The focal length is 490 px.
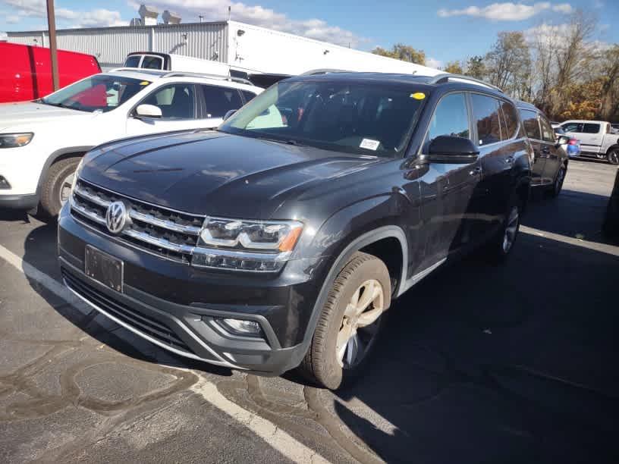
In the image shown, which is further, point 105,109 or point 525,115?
point 525,115

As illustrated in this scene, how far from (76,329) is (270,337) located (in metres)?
1.81

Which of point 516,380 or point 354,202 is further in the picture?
point 516,380

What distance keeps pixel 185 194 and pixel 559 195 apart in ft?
38.7

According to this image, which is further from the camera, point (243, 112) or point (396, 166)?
point (243, 112)

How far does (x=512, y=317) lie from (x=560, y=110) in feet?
160

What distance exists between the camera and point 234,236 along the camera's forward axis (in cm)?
229

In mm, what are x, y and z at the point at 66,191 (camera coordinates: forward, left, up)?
(5398, 2656, 443)

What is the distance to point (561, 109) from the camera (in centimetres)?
4606

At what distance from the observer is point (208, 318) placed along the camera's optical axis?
7.58ft

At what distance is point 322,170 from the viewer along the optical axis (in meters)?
2.77

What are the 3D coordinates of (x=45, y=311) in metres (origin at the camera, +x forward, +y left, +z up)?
(3.65, 1.95, -0.59)

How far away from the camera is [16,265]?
14.5 feet

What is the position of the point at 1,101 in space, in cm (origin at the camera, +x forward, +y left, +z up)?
(935, 582, 246)

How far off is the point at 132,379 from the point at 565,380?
2.83 meters

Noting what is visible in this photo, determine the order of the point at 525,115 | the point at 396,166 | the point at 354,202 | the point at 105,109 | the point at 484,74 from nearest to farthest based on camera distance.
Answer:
the point at 354,202, the point at 396,166, the point at 105,109, the point at 525,115, the point at 484,74

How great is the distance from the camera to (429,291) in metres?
4.82

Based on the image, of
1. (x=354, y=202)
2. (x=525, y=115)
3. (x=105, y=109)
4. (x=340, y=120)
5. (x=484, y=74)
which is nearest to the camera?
(x=354, y=202)

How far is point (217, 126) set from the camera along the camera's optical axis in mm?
4125

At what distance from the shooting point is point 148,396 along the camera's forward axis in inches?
108

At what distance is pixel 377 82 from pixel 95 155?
2.11m

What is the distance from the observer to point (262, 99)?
4305 mm

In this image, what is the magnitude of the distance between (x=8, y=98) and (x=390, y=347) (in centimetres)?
938
